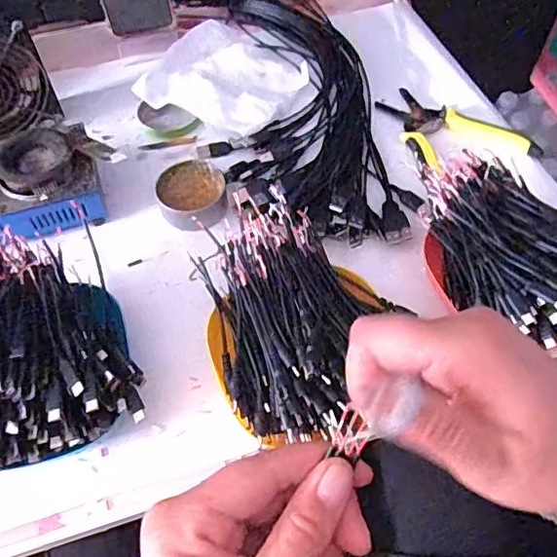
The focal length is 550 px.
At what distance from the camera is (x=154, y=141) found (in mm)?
574

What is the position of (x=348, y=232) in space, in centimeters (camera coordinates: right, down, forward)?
(6.1, -4.1, 48.5)

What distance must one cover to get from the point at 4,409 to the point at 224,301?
16.6cm

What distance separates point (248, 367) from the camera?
391 mm

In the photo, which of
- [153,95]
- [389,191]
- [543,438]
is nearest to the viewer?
[543,438]

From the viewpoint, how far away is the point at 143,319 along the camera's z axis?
1.479 feet

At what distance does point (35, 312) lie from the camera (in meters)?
0.394

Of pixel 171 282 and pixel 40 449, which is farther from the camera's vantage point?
pixel 171 282

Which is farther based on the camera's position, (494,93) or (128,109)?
(494,93)

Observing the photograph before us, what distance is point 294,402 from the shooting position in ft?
1.168

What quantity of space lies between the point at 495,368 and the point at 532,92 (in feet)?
3.151

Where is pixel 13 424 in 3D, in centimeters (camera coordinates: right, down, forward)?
(-17.2, 9.4, 35.7)

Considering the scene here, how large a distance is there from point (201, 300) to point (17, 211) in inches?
6.76

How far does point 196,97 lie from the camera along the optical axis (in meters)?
0.586

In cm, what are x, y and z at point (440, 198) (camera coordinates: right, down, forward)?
(13.3, -6.6, 45.1)

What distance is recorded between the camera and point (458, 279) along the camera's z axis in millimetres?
434

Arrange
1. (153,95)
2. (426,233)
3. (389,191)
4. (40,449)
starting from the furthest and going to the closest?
(153,95), (389,191), (426,233), (40,449)

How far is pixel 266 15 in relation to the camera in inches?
26.28

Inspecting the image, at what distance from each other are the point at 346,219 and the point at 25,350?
27.0cm

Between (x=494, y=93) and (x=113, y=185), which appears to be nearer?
(x=113, y=185)

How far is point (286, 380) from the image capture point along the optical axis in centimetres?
36.2

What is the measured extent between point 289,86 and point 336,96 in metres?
0.055

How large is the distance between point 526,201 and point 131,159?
37.0 cm
